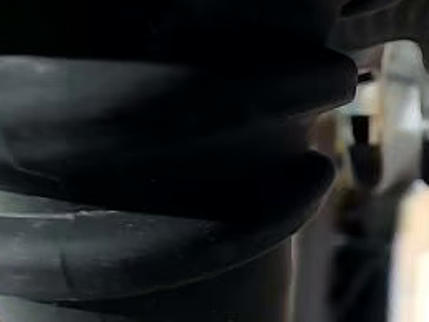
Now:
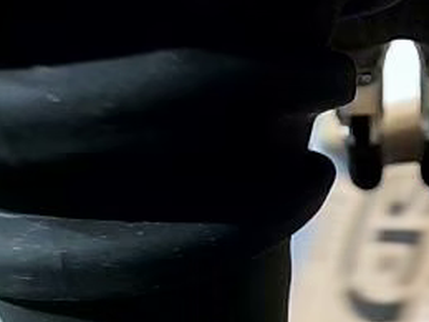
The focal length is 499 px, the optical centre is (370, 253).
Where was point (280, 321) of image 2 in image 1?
on the gripper
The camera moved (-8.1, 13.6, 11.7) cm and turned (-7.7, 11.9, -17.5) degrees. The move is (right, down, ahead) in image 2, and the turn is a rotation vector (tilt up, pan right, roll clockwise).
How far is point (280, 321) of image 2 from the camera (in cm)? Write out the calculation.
Same point in image 1: it moves with the camera, so can't triangulate
Estimated depth ~ 7.5 cm
